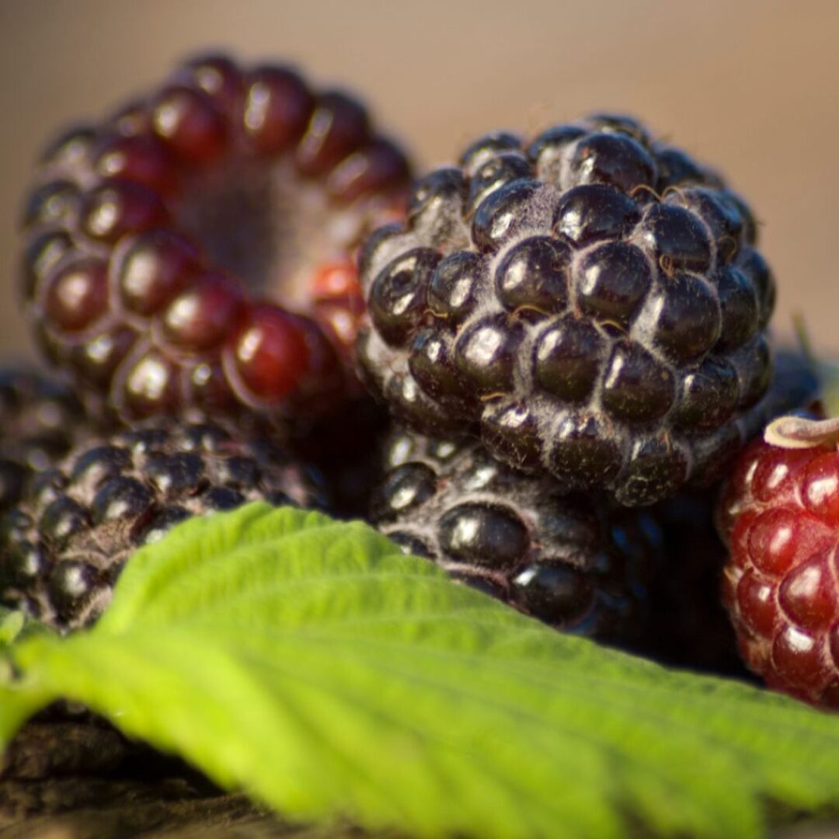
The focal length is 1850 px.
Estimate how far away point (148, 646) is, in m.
0.05
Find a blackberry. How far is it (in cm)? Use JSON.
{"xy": [576, 310], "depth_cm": 6.2}
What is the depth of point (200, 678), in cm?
5.1
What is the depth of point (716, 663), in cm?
7.2
